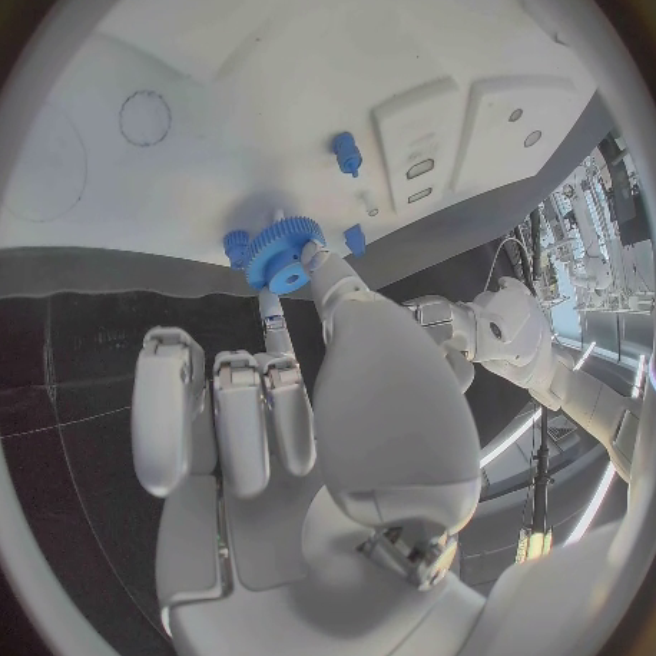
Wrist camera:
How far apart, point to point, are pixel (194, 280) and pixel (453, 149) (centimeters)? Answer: 26.3 centimeters.
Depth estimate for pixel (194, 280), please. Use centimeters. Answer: 18.0 centimeters.
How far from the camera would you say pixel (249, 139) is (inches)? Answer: 3.0 inches.
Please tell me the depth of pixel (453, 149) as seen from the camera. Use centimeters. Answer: 10.8 centimeters.
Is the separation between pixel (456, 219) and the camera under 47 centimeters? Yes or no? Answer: Yes.
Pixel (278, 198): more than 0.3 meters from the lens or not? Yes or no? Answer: No.
